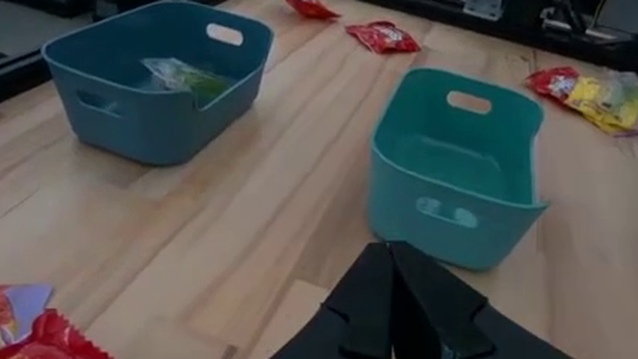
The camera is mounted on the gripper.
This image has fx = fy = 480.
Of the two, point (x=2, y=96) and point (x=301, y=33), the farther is point (x=301, y=33).
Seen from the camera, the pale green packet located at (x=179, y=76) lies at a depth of 35.5 cm.
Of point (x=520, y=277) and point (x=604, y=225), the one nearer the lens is point (x=520, y=277).
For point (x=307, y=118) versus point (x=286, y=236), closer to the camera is point (x=286, y=236).
